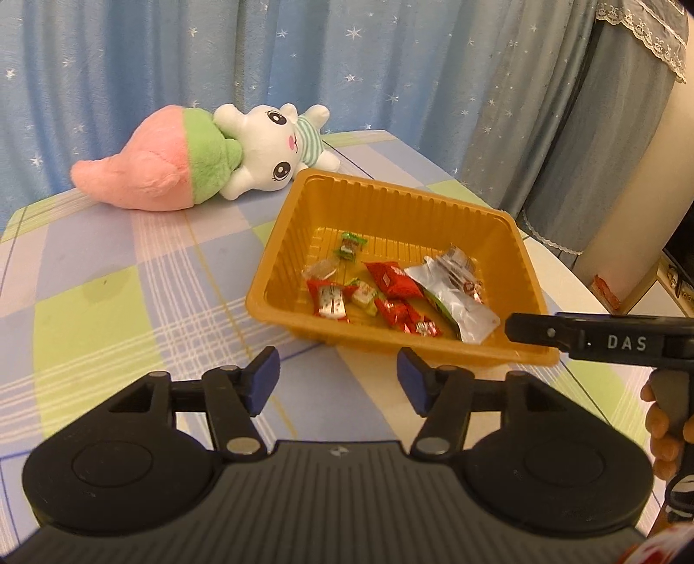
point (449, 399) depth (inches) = 3
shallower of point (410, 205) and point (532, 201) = point (410, 205)
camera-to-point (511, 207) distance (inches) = 51
